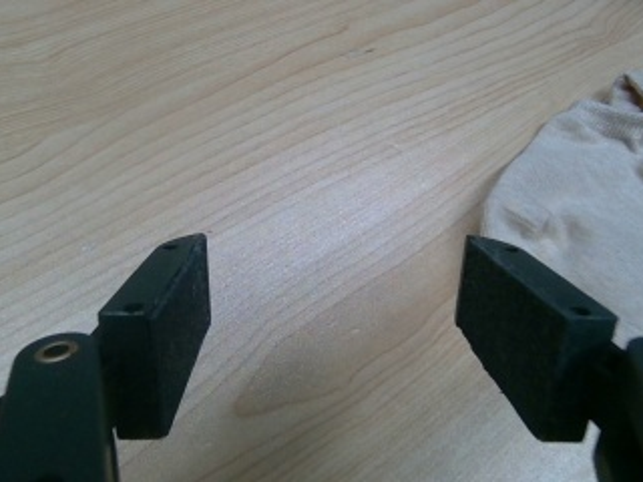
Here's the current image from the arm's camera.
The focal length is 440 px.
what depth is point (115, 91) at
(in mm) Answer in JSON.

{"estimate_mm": 185}

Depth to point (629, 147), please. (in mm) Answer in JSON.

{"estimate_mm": 195}

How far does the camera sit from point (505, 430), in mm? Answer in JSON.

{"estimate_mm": 135}

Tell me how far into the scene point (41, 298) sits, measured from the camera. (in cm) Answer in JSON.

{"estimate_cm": 13.5}

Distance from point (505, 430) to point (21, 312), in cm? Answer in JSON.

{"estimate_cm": 15.5}

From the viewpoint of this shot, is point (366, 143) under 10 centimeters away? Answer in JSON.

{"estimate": false}

